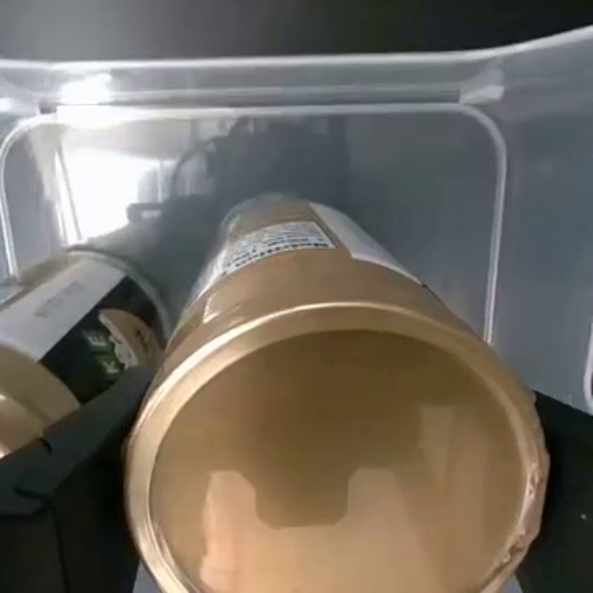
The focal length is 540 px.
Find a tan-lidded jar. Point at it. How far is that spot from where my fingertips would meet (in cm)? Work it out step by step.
Where the fingertips would meet: at (309, 395), depth ≈ 11.0 cm
Tan-lidded jar: at (338, 460), depth ≈ 7.7 cm
Ahead = object depth - fingertip depth = 7.7 - 11.0 = -3.3 cm
Right of the fingertips ≈ 0.1 cm
Down from the fingertips ≈ 0.4 cm
Total distance = √(ahead² + right² + down²) = √((-3.3)² + 0.1² + 0.4²) = 3.3 cm
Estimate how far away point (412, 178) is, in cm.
18.4
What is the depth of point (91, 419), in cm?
7.9
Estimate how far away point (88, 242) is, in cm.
18.5
